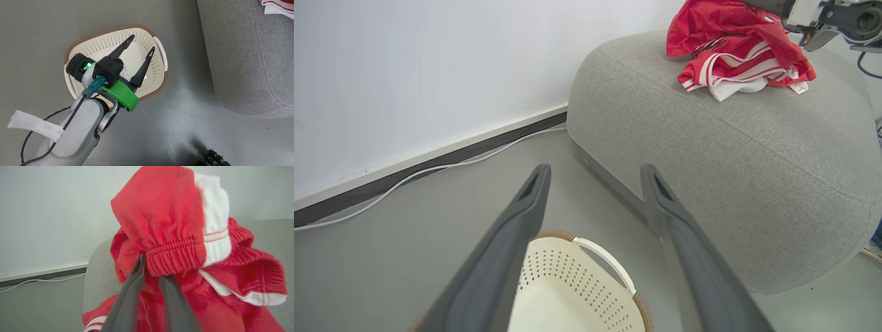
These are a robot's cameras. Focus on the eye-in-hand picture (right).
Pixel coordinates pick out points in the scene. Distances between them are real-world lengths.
From point column 485, row 110 to point column 556, row 37 it is 23.6 cm.
The estimated distance from the seat near column 730, row 152 to the basket near column 588, row 286 is 28.8 cm.
Along the camera's viewing axis, the seat near column 730, row 152 is 30.2 cm out.
distance from point column 558, row 49 to point column 339, row 204 is roughly 54.8 cm
From where the picture was taken, point column 762, row 279 is about 31.8 cm away.
Of point column 556, row 37 and the basket near column 588, row 286, the shallower in depth is the basket near column 588, row 286.
